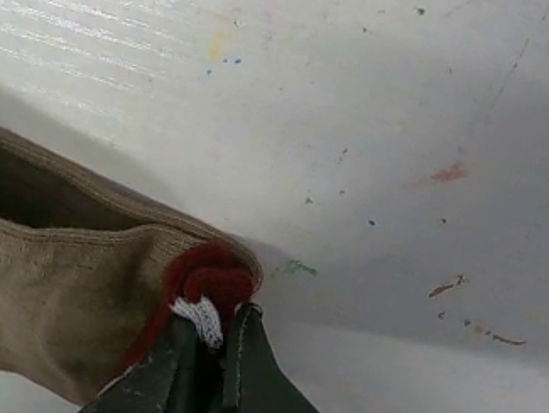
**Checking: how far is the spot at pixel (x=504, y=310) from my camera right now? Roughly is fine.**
Roughly 14 centimetres.

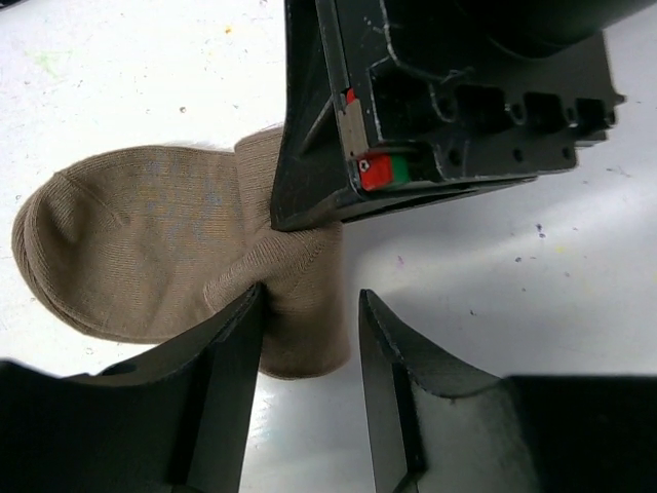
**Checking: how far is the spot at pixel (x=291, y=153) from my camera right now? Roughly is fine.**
Roughly 13 centimetres.

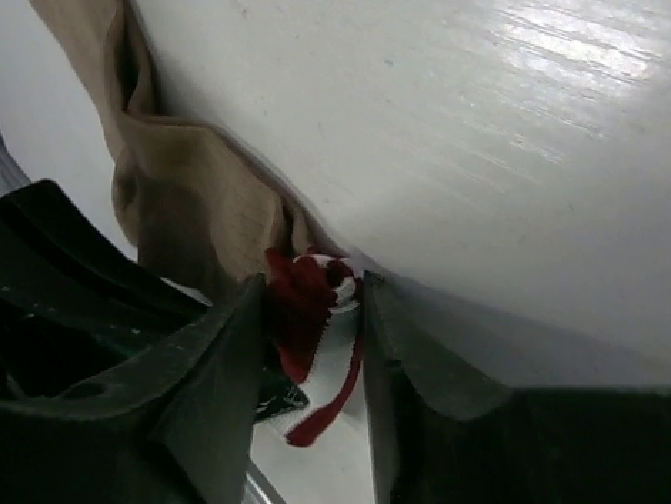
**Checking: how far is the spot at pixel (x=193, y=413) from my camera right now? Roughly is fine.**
Roughly 8 centimetres.

